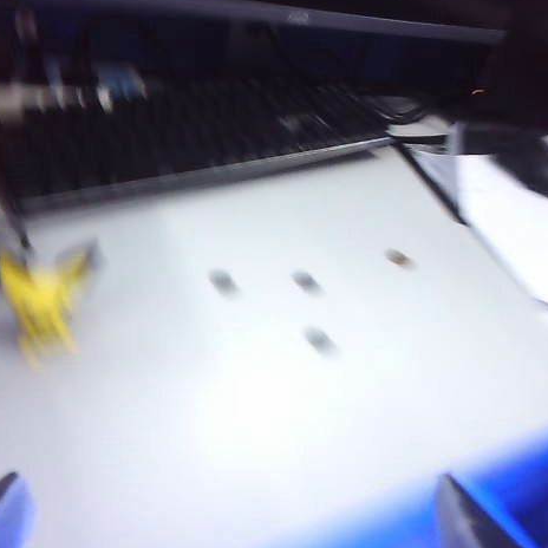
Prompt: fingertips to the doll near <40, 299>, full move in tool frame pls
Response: It's 136 millimetres to the left, 93 millimetres down and 205 millimetres forward.

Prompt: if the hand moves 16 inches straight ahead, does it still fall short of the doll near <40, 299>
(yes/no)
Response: No.

